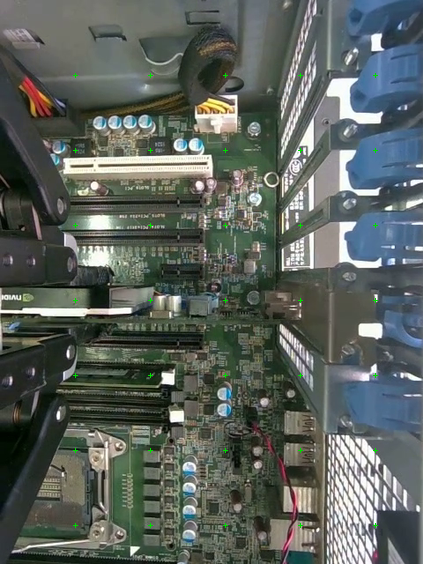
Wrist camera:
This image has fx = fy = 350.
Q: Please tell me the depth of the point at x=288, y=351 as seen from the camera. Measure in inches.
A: About 6.4 in from the camera.
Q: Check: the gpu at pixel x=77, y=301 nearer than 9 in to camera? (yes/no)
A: yes
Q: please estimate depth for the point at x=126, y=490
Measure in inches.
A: It's about 8.4 in away.
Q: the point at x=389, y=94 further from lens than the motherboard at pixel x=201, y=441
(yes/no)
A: no
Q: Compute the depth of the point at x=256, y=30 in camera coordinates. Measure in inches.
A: Looks like 5.8 in.
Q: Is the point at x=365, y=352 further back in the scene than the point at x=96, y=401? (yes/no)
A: no
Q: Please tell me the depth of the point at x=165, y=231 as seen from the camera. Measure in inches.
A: I'd say 8.2 in.
